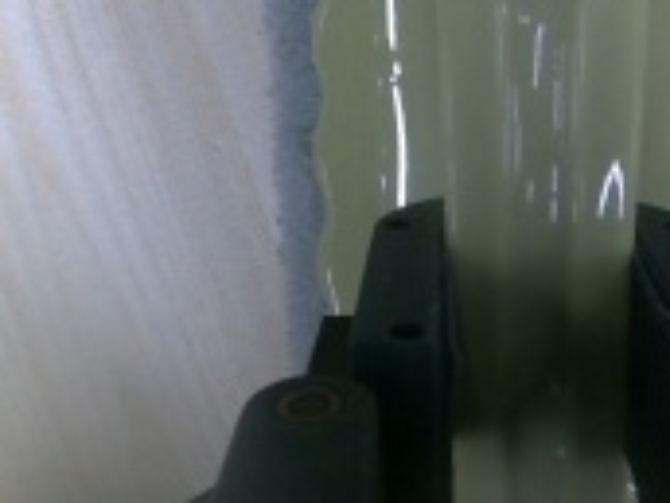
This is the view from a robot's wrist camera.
### distance camera the sponge scrubber at x=547, y=48
Say it as you would aloud.
eighty-eight millimetres

### What's the z-distance of the point at x=188, y=83 from the camera? Say it as you would aloud.
one hundred fifty-four millimetres

### Estimate the distance between the camera and the point at x=605, y=87. Say it as you would aloud.
eighty-eight millimetres

### What is the distance between the point at x=138, y=130 and the point at x=5, y=391, measured point to point? Say it as you would aloud.
sixty-two millimetres

### 360 millimetres: is the point at x=64, y=157 farther than that from the camera?
no

### What's the distance from my viewpoint to the point at x=5, y=391? Say it as you would aloud.
one hundred eighty-one millimetres

